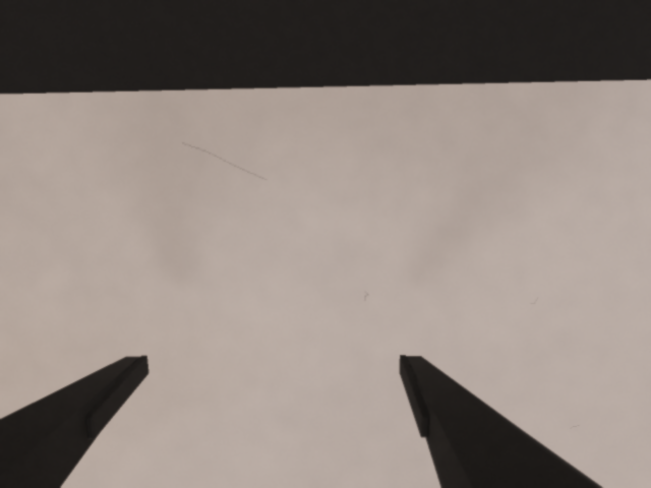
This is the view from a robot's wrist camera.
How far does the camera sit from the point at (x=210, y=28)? Around 12.2 centimetres
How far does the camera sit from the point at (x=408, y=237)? Around 13.6 centimetres
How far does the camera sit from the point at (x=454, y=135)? Around 12.8 centimetres
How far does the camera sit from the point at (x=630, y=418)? Around 15.2 centimetres
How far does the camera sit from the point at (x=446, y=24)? Around 12.1 centimetres
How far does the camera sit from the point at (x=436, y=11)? Around 12.0 centimetres
